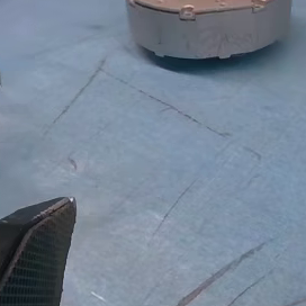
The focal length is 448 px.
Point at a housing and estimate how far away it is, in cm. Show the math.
Pixel: (208, 1)
Edges: (126, 3), (292, 3)
Apparent size = 292 - 126 = 166 px
True size: about 9.4 cm
Depth = focal length * true size / apparent size = 448 * 9.4 / 166 = 25.4 cm
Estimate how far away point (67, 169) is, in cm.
20.5
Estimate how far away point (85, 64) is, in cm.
27.8
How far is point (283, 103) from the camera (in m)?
0.229
